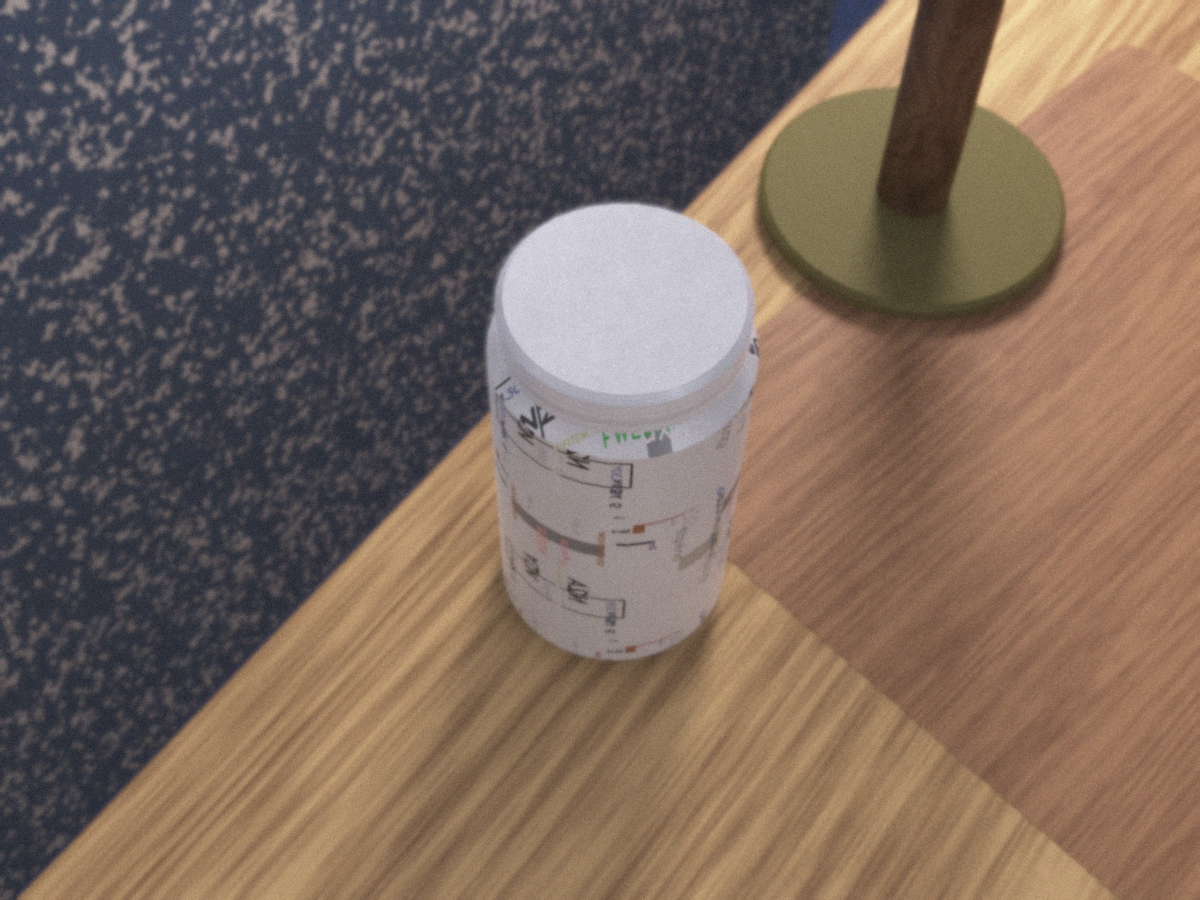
The camera sees the jar near (619, 424) at a depth of 365 mm.
The distance from the camera to pixel (598, 522) is 398 mm.
From where the picture was taken, pixel (1163, 132) is about 596 mm away.
From where the picture was taken, pixel (478, 326) is about 1182 mm away.
Straight-line distance, the jar near (619, 424) to pixel (719, 343): 30 mm.
The distance from pixel (66, 540) to pixel (478, 326) is 391 mm.
